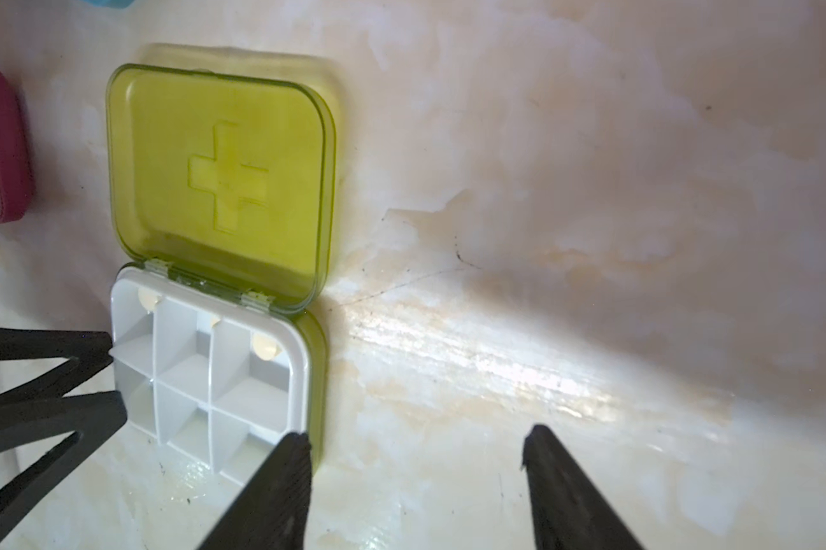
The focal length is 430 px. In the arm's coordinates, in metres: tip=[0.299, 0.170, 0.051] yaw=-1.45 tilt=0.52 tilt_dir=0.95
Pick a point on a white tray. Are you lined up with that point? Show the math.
White tray: at (217, 402)
Spot straight below the gripper: (476, 372)
Offset right in the picture ≈ -0.092 m
Offset up in the picture ≈ -0.021 m
Picture right, in the arm's axes = (cos(yaw), sin(yaw)) = (cos(-1.45), sin(-1.45)) = (0.121, -0.993)
Picture up, in the arm's axes = (-sin(yaw), cos(yaw)) = (0.993, 0.121)
Move = offset right × picture right + offset up × picture up = -0.092 × (0.121, -0.993) + (-0.021) × (0.993, 0.121) = (-0.032, 0.089) m
New position = tip + move = (0.299, 0.170) + (-0.032, 0.089) = (0.267, 0.259) m
Length of the move = √((-0.032)² + 0.089²) = 0.095 m
Lined up (within 0.02 m)? 0.095 ≥ 0.02, so no
